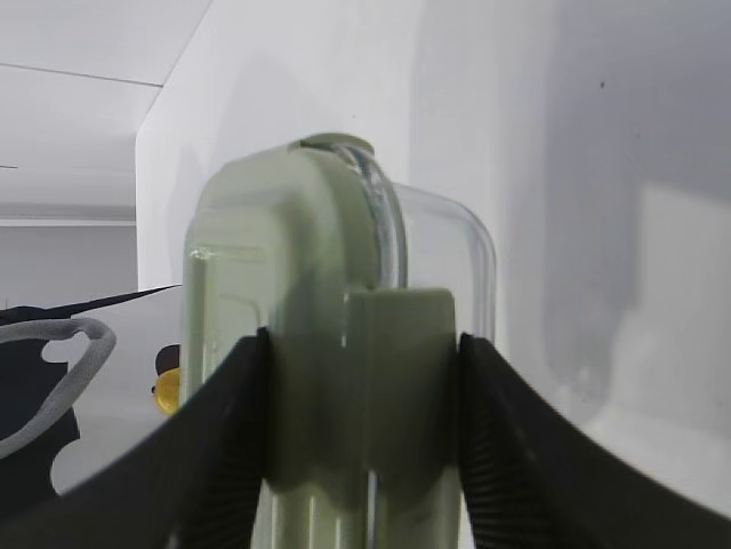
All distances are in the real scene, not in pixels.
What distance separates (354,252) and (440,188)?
160 mm

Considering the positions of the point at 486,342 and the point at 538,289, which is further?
the point at 538,289

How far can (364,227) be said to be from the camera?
0.329 ft

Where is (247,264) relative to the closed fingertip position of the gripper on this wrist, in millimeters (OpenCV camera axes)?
(-25, -23, 0)

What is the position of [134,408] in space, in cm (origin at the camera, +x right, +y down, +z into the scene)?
(-16.7, 11.1, 40.4)

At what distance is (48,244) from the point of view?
4.000ft

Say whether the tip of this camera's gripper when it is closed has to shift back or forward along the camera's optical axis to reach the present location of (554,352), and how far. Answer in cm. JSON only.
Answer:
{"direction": "forward", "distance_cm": 7.8}

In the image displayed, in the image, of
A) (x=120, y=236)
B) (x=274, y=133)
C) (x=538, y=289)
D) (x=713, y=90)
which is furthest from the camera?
(x=120, y=236)

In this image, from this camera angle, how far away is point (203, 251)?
0.15 m

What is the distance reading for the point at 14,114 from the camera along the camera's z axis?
0.75 meters

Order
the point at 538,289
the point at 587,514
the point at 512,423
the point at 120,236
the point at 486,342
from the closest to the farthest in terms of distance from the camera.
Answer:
the point at 587,514, the point at 512,423, the point at 486,342, the point at 538,289, the point at 120,236

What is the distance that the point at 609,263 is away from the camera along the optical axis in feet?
0.59

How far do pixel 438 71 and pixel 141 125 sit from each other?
0.70 meters

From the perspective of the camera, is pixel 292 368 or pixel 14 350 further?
pixel 14 350

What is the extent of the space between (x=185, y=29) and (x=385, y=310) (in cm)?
57.1

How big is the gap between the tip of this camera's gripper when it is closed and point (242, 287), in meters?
0.03

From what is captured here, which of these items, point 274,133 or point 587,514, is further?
point 274,133

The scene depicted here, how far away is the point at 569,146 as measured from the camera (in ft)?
0.63

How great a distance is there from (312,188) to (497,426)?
0.05m

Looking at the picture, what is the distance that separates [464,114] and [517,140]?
0.03 meters

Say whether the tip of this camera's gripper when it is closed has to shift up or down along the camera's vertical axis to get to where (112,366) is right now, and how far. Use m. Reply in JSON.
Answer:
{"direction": "down", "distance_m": 0.060}

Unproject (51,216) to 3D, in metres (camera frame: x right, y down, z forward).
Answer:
(-0.686, -0.079, 1.227)

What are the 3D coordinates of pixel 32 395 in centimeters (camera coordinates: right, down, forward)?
(-23.9, 10.1, 40.2)

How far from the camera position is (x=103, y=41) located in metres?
0.58

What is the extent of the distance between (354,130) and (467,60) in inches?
3.72

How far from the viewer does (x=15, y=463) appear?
352 mm

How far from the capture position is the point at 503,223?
0.22 metres
